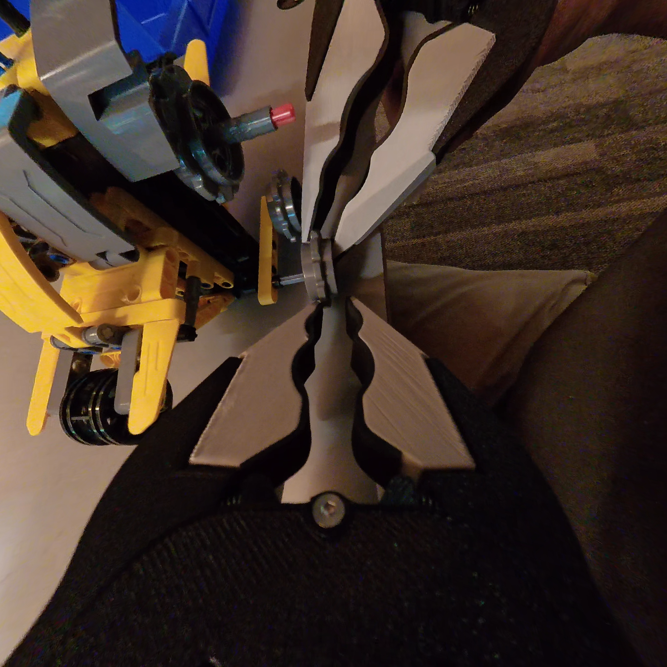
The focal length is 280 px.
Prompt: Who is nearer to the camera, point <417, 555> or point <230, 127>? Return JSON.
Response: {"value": "point <417, 555>"}

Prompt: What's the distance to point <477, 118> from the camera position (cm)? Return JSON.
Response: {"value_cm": 11.1}

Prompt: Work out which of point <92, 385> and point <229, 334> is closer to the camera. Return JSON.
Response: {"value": "point <92, 385>"}

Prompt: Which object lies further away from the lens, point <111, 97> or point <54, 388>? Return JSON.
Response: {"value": "point <54, 388>"}

